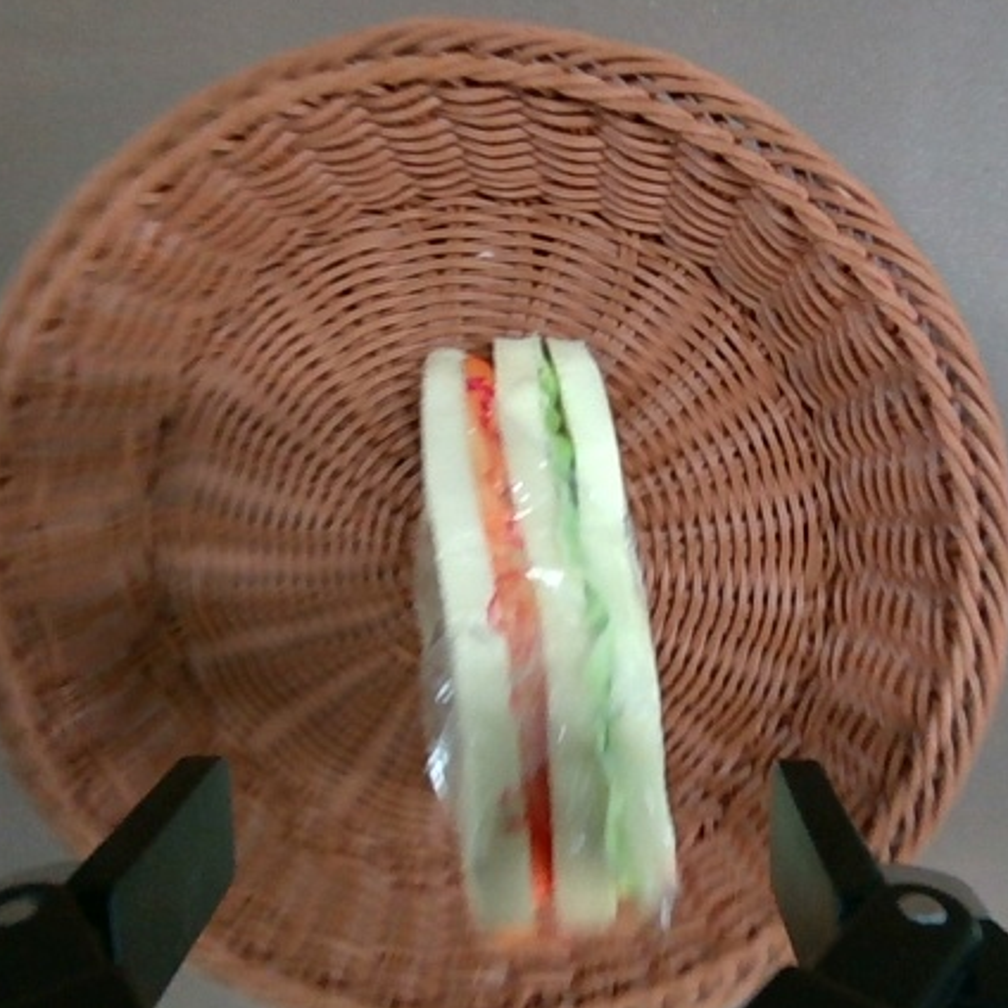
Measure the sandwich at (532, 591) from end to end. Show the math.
Real size ≈ 15.1 cm
Endpoints: (505, 338), (570, 931)
Size in the image = √((570 - 505)² + (931 - 338)²) = 597 px
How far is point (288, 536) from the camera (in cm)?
29.9
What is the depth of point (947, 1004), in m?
0.092
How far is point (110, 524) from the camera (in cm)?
28.8
